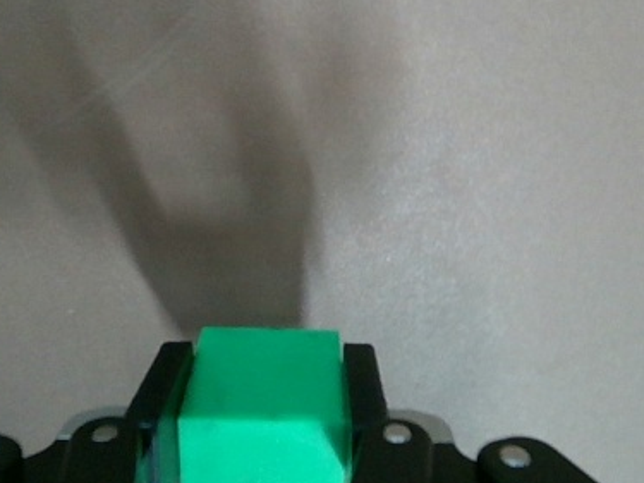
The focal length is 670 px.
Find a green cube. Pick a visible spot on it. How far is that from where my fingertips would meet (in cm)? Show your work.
Where the fingertips would meet: pixel (267, 410), depth ≈ 16.4 cm
Green cube: pixel (263, 421), depth ≈ 12.5 cm
Ahead = object depth - fingertip depth = 12.5 - 16.4 = -3.9 cm
Right of the fingertips ≈ 0.2 cm
Down from the fingertips ≈ -1.3 cm
Distance = √(ahead² + right² + down²) = √((-3.9)² + 0.2² + (-1.3)²) = 4.1 cm
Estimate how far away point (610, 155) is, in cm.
17.9
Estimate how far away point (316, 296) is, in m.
0.191
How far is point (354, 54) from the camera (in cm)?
16.7
